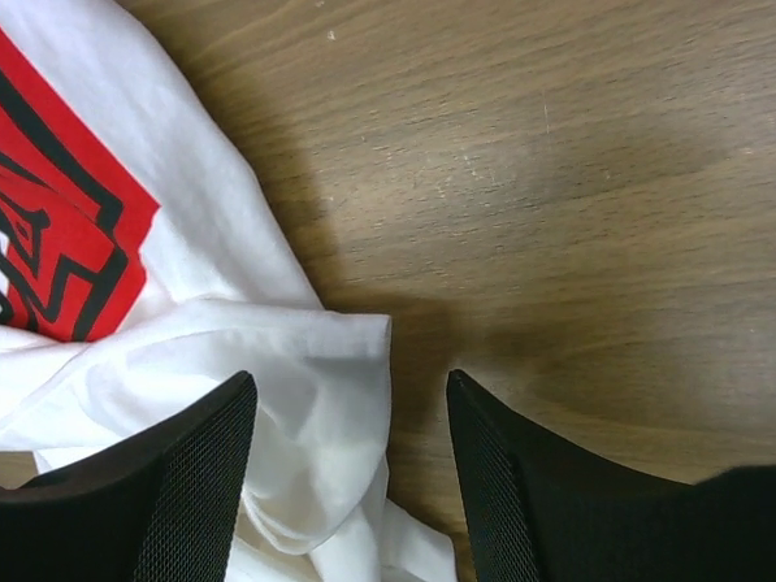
Operator: From the fingertips, how far forward (along the gripper axis) is the cloth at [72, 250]?
Options: 6.0 in | 12.1 in | 1.5 in | 3.0 in
Robot: 3.0 in
Operator: what's the side-to-side gap from the fingers to the cloth
Options: 4.6 in right | 4.6 in left
Robot: 4.6 in left
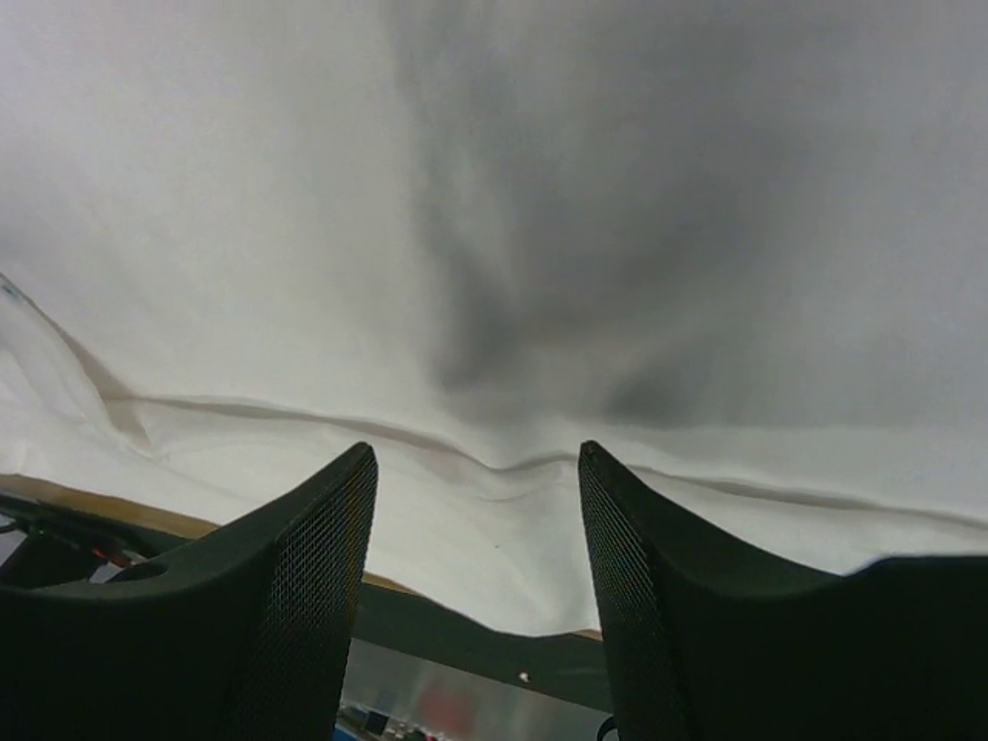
Operator: From the fingertips, how far forward (along the gripper axis) is the white cloth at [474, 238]?
Robot: 0.8 in.
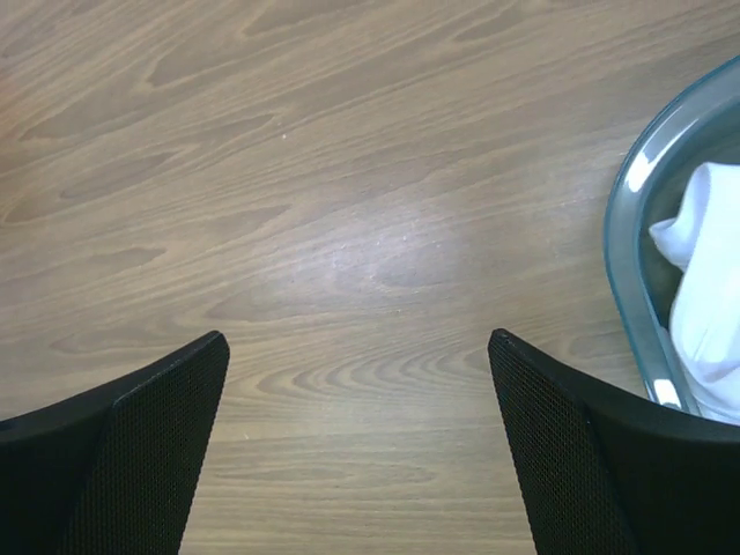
Operator: From the fingertips, how far forward (along the gripper axis) is the white cloth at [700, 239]?
Options: 0.6 in | 0.3 in | 1.3 in | 2.6 in
Robot: 2.6 in
